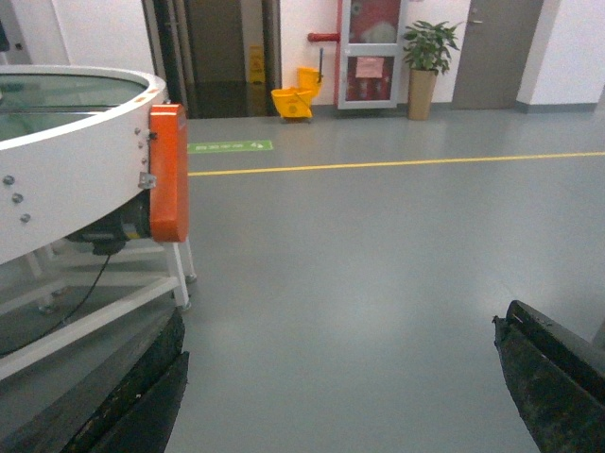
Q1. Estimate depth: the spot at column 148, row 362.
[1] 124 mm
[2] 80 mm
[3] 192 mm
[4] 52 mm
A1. 2

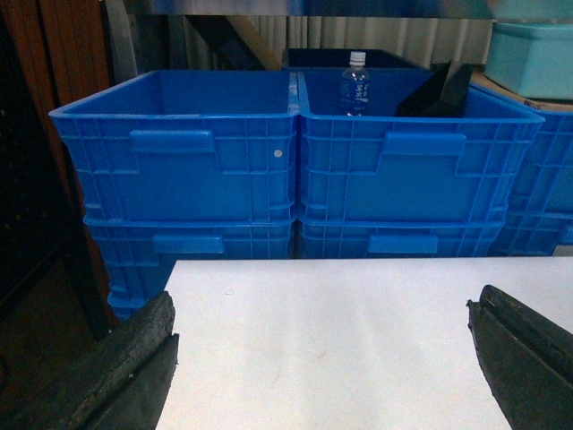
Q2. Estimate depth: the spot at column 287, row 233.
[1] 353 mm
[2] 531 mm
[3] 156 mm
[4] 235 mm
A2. 2

